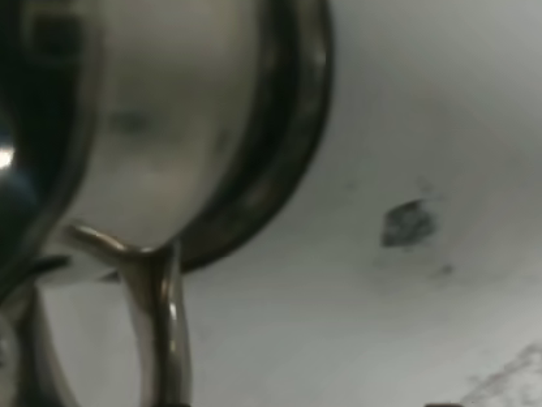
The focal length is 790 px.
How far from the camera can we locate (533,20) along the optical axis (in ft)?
0.49

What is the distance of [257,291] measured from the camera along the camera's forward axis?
170 mm

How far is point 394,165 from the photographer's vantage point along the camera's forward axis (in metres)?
0.16

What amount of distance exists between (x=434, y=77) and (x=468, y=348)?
5.6 cm

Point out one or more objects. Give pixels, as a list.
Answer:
- teapot (128,93)
- loop handle (160,329)

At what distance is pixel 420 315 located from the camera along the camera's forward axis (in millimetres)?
163

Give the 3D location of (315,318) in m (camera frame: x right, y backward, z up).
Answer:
(0.010, -0.167, -0.025)

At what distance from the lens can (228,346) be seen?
0.565 ft

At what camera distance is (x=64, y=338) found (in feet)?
0.60

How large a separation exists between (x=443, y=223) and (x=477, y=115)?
23 mm

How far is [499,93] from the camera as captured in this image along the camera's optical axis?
15.3 centimetres

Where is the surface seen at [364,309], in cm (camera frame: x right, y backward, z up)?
(2.0, -16.5, -2.2)

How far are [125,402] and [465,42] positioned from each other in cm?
10.9

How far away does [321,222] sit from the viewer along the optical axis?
167mm
